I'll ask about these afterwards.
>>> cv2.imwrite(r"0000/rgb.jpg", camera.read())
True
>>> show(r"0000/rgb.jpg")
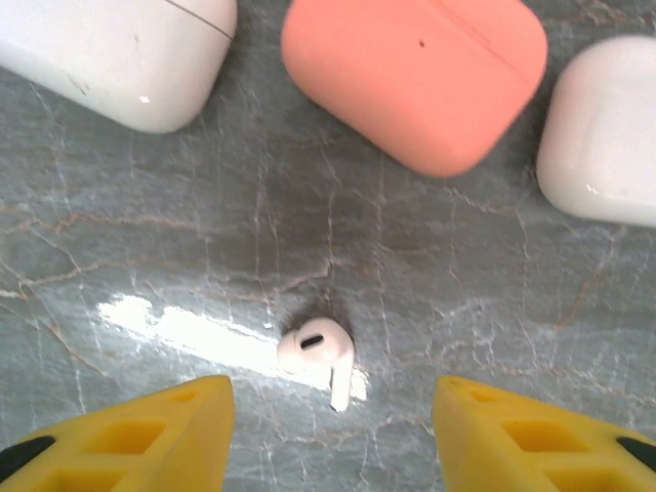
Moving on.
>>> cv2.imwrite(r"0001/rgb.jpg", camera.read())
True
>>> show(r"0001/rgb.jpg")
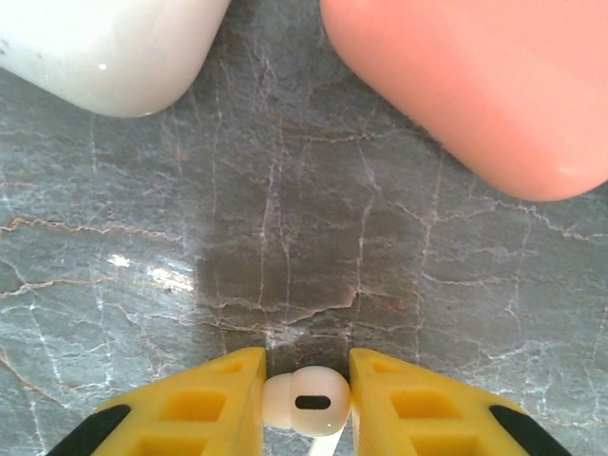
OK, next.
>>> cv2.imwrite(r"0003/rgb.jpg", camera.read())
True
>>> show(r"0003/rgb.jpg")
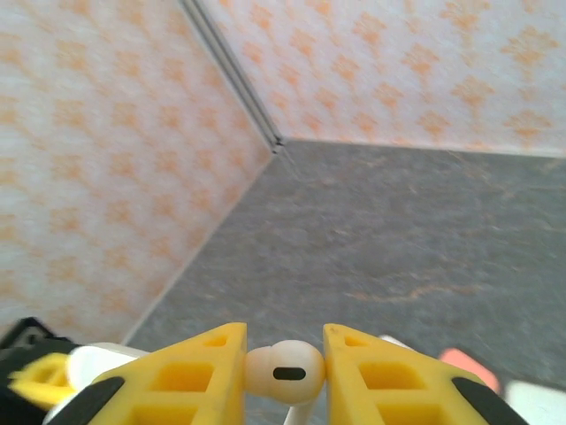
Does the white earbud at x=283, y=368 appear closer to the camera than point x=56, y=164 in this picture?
Yes.

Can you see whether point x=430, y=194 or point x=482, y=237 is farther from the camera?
Point x=430, y=194.

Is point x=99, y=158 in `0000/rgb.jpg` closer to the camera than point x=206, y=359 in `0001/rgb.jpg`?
No.

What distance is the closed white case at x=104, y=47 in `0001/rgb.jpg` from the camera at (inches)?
2.1 inches.

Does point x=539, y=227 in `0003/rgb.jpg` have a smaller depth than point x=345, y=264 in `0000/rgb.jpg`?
No.

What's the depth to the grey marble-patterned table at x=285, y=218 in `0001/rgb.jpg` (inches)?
3.2 inches.

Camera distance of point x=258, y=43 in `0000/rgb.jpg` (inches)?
4.2 inches.

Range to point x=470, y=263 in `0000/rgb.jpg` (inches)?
4.8 inches.

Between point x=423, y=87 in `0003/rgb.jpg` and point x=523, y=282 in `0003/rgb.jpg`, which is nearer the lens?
Point x=523, y=282 in `0003/rgb.jpg`.

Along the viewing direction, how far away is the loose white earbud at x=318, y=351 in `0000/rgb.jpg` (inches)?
4.7 inches.

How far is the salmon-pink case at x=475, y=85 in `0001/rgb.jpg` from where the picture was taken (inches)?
2.1 inches.

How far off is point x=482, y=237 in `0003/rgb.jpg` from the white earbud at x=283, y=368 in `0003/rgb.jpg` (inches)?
18.7 inches.

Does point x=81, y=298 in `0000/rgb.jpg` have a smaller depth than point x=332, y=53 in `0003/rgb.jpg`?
Yes.

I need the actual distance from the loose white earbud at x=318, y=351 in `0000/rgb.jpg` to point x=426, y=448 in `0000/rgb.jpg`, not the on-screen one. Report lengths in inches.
2.3 inches.

